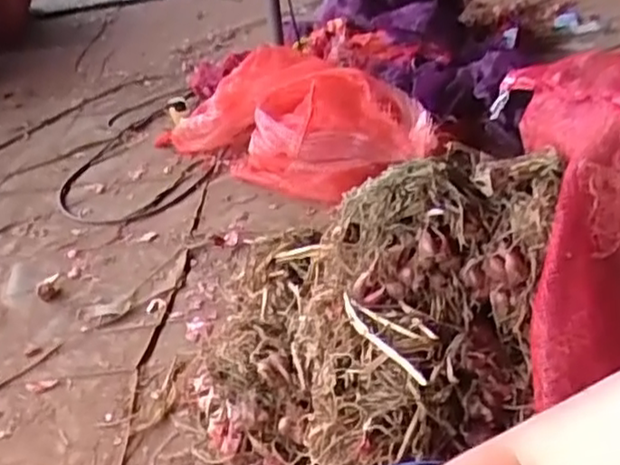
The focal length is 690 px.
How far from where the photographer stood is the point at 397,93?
5.388 feet

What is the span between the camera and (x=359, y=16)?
2526 mm

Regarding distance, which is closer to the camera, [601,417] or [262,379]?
[601,417]

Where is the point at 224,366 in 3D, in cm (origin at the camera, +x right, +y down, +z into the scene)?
(-12.7, 19.9, 101.3)

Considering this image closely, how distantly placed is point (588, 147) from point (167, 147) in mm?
1201

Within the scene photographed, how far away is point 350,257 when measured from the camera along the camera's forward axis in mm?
977

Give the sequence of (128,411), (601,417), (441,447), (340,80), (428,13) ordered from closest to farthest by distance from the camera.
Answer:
(601,417) → (441,447) → (128,411) → (340,80) → (428,13)

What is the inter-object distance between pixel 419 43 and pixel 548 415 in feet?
6.186

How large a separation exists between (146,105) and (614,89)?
167.3 centimetres

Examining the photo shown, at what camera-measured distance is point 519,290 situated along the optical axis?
889 millimetres

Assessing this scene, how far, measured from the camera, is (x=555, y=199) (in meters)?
0.902

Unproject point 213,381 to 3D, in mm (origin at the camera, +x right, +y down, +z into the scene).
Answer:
(-144, 222, 1020)

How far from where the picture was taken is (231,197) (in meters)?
1.618

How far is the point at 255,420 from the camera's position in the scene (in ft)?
3.161

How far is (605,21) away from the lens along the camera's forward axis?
2.586 meters

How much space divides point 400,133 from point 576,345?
850mm

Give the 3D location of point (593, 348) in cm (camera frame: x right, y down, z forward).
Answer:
(35.3, 14.5, 87.6)

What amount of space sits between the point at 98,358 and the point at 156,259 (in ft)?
0.994

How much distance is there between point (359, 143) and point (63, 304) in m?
0.747

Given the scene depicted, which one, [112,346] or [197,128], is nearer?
[112,346]

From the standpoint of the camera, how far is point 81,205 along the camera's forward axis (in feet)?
5.480

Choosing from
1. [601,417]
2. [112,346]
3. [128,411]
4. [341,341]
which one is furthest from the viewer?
[112,346]
